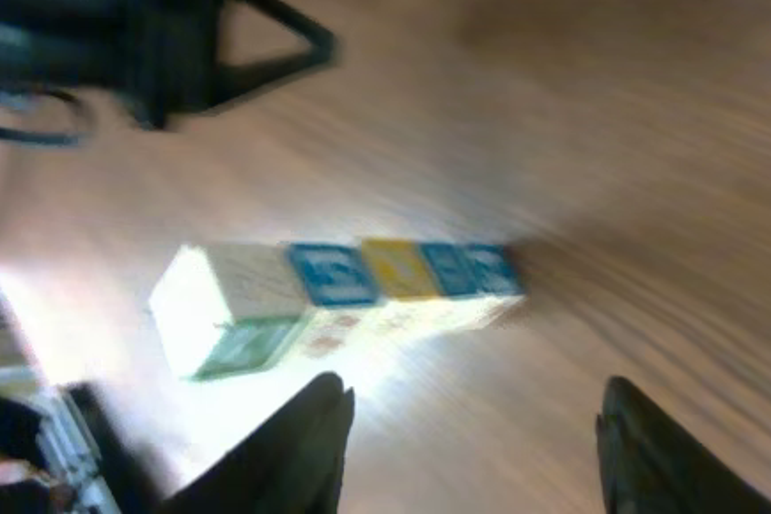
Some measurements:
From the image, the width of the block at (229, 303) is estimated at 4.5 centimetres.
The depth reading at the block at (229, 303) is 16.3 centimetres.
